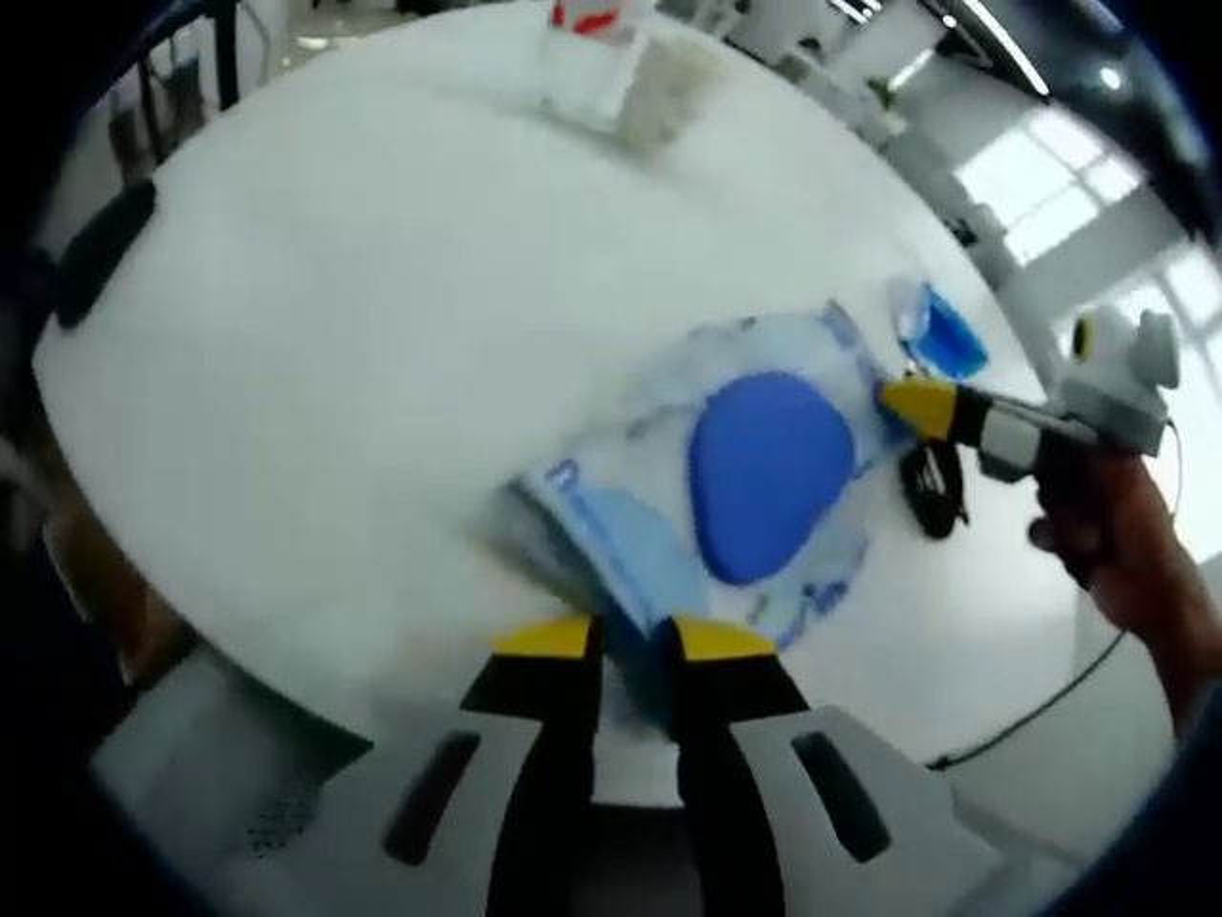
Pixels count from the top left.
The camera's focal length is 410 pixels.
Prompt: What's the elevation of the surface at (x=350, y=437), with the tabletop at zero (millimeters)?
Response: Its height is 0 millimeters.

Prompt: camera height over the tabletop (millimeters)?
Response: It's 126 millimeters up.

